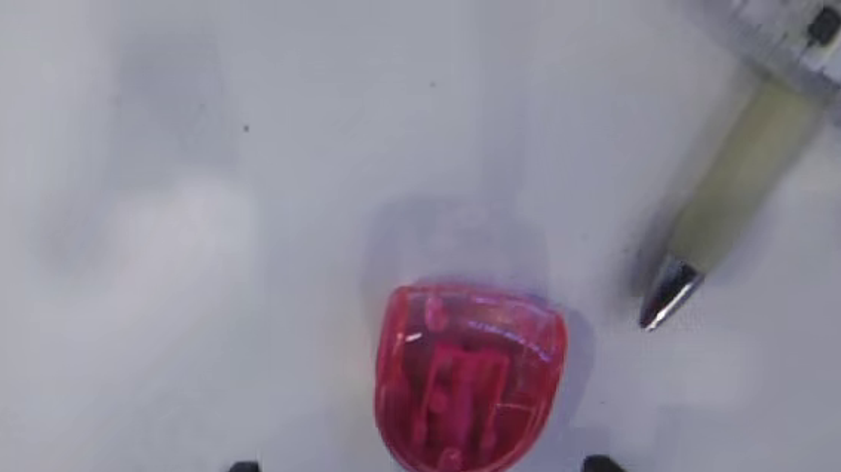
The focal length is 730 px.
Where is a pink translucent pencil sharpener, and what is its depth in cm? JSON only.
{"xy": [469, 382], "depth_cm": 14.5}
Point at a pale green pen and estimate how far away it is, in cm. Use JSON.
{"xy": [717, 208], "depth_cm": 14.1}
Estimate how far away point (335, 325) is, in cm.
16.0
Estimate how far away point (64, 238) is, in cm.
15.1
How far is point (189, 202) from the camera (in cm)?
14.9
